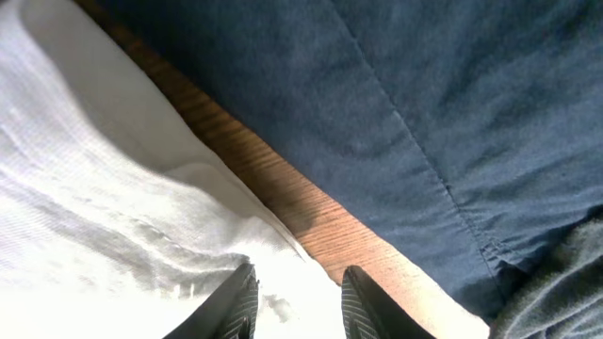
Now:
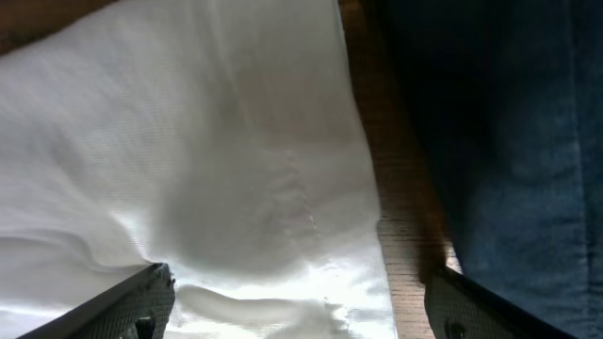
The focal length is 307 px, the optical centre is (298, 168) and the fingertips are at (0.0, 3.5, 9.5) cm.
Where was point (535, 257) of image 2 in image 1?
[409, 199]
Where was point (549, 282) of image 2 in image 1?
[426, 214]
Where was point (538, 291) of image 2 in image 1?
[422, 223]
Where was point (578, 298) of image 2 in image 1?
[454, 217]
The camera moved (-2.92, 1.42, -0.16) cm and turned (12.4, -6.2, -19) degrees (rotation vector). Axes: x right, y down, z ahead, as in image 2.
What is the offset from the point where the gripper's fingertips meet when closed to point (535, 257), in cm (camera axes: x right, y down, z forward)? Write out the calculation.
Match in image 1: (409, 199)
Lens distortion: small
Without the rotation = (409, 199) rotated by (-12.4, 6.2, 19) degrees = (426, 316)
Shift in x = 426 − 535 = -109 px
Pixels from centre = 426 − 298 = 128 px
Depth = (focal length × move right − pixels from centre × move ahead) / shift = (307 × (-2.92) − 128 × (-0.16)) / (-109) = (-896.44 − (-20.48)) / (-109) = -875.96 / (-109) = 8.0 cm
Right of the camera = (x − centre x) × depth / focal length = (535 − 298) × 8.0 / 307 = 6.2 cm
Down from the camera = (y − centre y) × depth / focal length = (257 − 168) × 8.0 / 307 = 2.3 cm
Offset = (right, down, depth) − fingertips = (6.2, 2.3, 8.0) − (0.0, 3.5, 9.5) = (6.2, -1.2, -1.5) cm
If I closed now, would that point be between the fingertips? no
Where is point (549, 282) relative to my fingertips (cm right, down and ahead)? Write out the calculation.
Match in image 1: (426, 214)
Lens distortion: small
Without the rotation = (426, 214) rotated by (-12.4, 6.2, 19) degrees = (441, 340)
Shift in x = 441 − 549 = -108 px
Pixels from centre = 441 − 298 = 143 px
Depth = (focal length × move right − pixels from centre × move ahead) / shift = (307 × (-2.92) − 143 × (-0.16)) / (-108) = (-896.44 − (-22.88)) / (-108) = -873.56 / (-108) = 8.1 cm
Right of the camera = (x − centre x) × depth / focal length = (549 − 298) × 8.1 / 307 = 6.6 cm
Down from the camera = (y − centre y) × depth / focal length = (282 − 168) × 8.1 / 307 = 3.0 cm
Offset = (right, down, depth) − fingertips = (6.6, 3.0, 8.1) − (0.0, 3.5, 9.5) = (6.6, -0.5, -1.4) cm
If I closed now, would that point be between the fingertips? no
